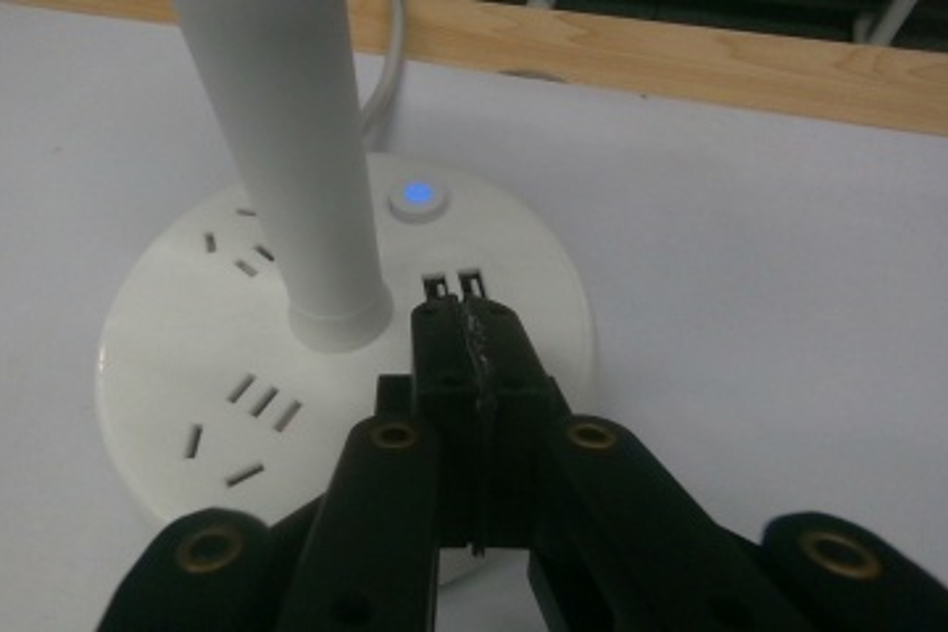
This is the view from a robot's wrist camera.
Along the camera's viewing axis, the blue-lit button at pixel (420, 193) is 15 cm out.
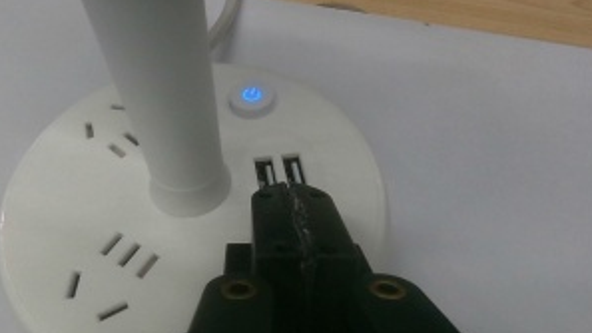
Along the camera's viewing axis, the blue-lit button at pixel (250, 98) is 15 cm out.
